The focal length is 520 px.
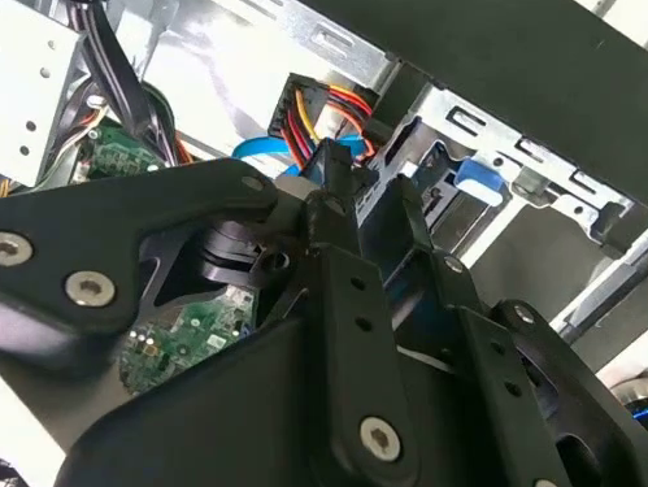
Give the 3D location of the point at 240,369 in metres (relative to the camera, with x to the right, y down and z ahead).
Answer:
(-0.012, 0.018, 0.077)

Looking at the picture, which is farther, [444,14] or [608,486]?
[444,14]

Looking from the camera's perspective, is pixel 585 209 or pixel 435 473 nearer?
pixel 435 473

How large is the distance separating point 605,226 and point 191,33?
25.1cm

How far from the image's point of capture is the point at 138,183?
96mm

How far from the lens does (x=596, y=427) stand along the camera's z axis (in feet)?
0.32

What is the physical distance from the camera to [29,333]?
0.217 ft

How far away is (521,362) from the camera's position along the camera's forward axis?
0.10 m

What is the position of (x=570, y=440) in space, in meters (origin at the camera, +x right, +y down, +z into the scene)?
(0.050, 0.040, 0.105)

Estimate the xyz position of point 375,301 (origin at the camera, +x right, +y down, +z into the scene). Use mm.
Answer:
(9, 10, 92)

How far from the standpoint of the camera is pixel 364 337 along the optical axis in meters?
0.08

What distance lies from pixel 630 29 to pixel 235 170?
0.964 feet

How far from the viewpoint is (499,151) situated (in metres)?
0.17

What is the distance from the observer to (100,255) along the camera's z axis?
0.254ft

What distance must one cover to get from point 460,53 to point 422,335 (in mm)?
78

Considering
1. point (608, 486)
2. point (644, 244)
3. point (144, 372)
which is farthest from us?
point (144, 372)

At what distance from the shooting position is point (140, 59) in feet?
0.83

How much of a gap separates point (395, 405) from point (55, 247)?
0.05m

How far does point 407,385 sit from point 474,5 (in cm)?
10.1

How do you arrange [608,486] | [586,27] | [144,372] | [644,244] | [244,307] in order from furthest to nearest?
[144,372] → [244,307] → [644,244] → [586,27] → [608,486]

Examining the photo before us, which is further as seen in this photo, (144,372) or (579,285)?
(144,372)

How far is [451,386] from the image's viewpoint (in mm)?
94

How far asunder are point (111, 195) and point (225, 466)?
1.99 inches
